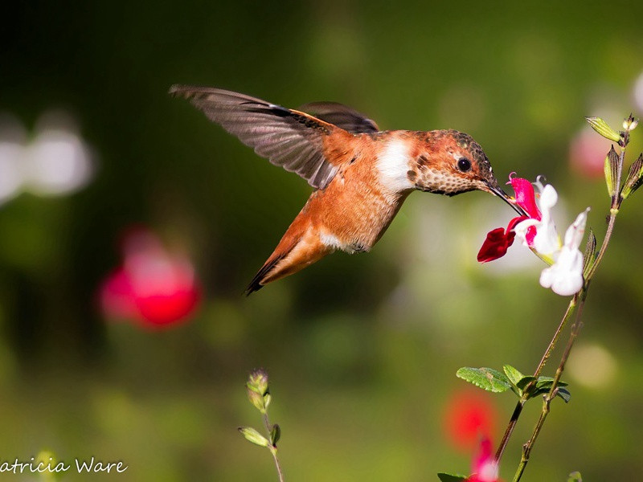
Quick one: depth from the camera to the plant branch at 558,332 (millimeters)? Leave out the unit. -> 247
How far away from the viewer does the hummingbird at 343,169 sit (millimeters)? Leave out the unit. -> 328
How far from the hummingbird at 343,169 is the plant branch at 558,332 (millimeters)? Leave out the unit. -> 100
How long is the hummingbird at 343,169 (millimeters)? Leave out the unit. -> 100
